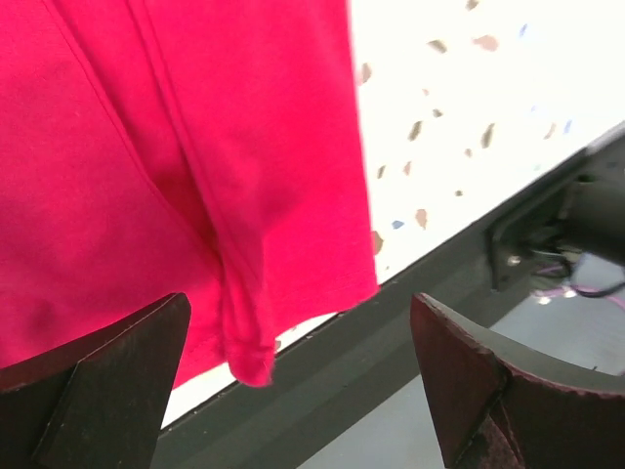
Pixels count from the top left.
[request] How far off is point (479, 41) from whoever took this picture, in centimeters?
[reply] roughly 22.7 centimeters
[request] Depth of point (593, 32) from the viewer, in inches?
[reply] roughly 10.8 inches
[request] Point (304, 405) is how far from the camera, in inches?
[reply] roughly 10.7 inches
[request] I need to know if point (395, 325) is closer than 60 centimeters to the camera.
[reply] yes
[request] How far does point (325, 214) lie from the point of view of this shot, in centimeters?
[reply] roughly 21.0 centimeters
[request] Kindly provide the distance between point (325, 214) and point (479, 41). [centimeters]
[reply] roughly 14.1 centimeters
